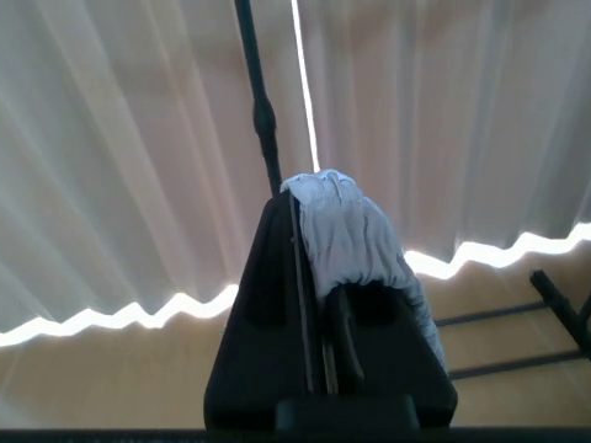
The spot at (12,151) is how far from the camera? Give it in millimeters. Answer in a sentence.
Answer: The depth is 933 mm.
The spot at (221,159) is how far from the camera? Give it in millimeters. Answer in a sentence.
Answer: The depth is 1003 mm.
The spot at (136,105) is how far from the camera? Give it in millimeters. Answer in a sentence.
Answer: The depth is 890 mm.
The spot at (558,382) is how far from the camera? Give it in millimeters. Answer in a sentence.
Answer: The depth is 1063 mm.
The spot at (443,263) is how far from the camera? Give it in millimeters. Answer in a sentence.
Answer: The depth is 1365 mm.
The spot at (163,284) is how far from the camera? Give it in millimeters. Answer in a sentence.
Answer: The depth is 1329 mm.
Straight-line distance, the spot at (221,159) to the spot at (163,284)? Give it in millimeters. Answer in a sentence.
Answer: That's roughly 554 mm.
